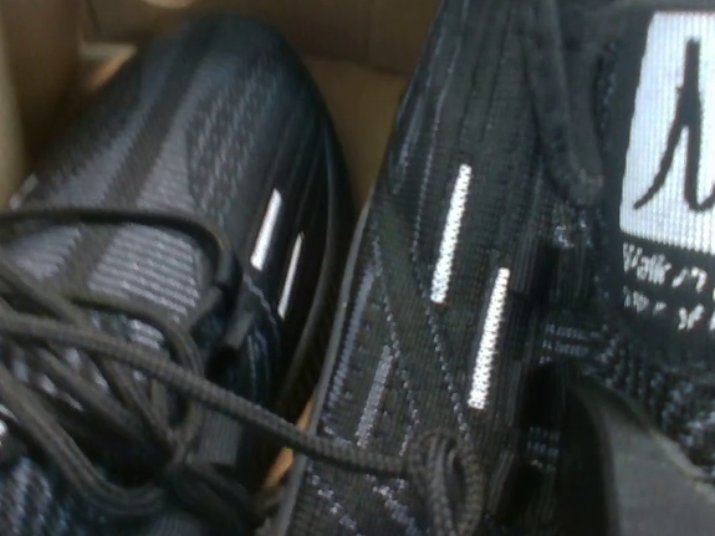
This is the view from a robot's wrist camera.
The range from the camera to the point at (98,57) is 27.0 cm.
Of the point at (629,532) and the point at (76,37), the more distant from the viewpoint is the point at (76,37).
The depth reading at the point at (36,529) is 11.2 cm.
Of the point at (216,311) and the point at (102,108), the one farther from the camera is the point at (102,108).
